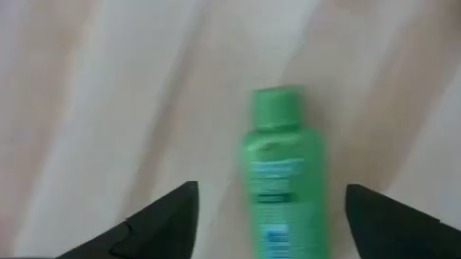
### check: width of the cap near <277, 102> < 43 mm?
Yes.

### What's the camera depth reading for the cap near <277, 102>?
Close to 131 mm.

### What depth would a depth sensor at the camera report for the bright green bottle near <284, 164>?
It's roughly 136 mm from the lens.

